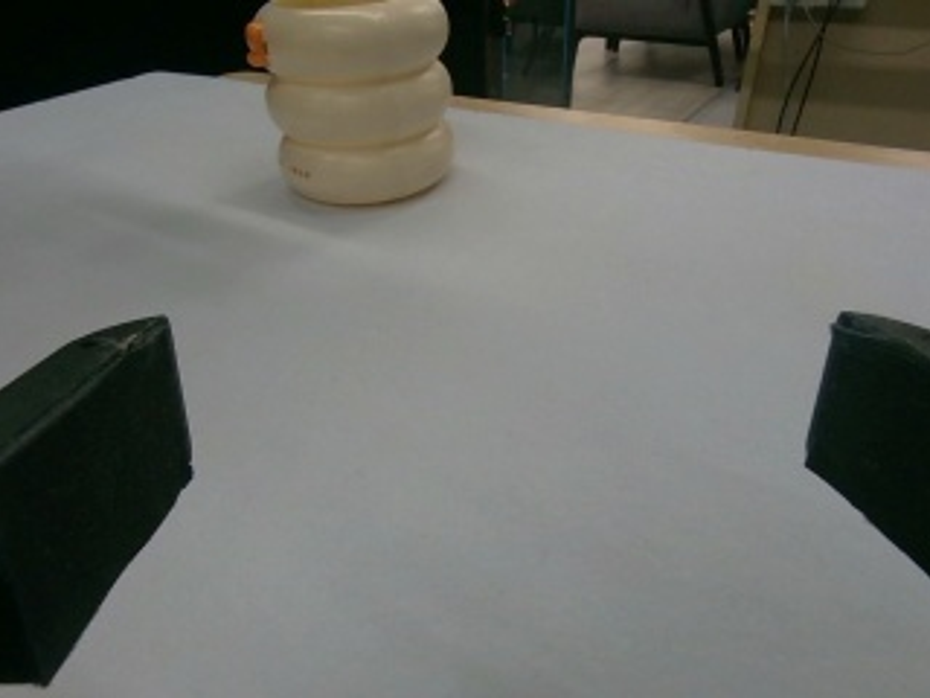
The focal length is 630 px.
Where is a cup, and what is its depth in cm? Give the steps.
Position in the image: (364, 100)
Edge pixels: (268, 103), (449, 103)
Size in pixels = 449 − 268 = 181 px
Actual size ≈ 9.6 cm
Distance from the camera = focal length × actual size ÷ size in pixels = 630 × 9.6 ÷ 181 = 33.4 cm
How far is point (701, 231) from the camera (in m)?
0.308
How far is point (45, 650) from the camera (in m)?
0.061
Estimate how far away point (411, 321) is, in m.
0.260
